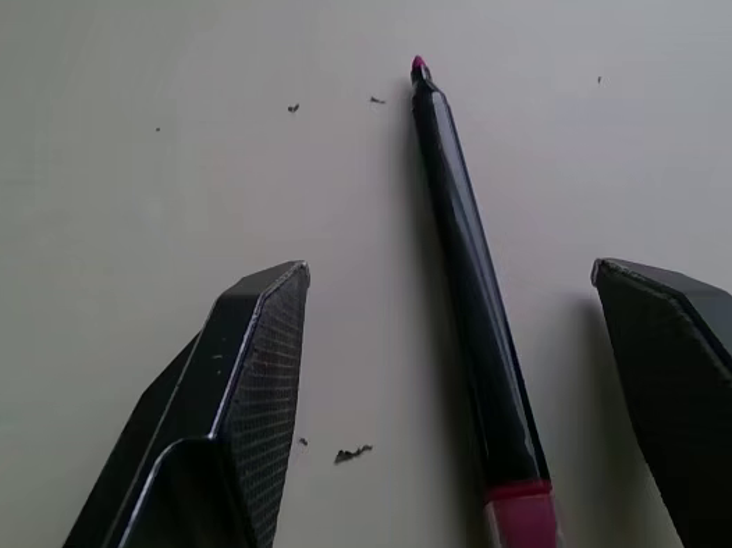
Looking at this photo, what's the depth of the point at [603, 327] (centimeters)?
10.3 centimeters from the camera.

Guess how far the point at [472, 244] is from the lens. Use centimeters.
It's 9.7 centimeters away.

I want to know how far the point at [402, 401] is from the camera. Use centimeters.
The point at [402, 401] sits about 9.8 centimeters away.

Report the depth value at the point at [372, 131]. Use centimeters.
13.6 centimeters.

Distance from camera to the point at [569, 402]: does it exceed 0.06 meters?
yes

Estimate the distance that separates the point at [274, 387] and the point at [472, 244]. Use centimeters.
roughly 4.2 centimeters

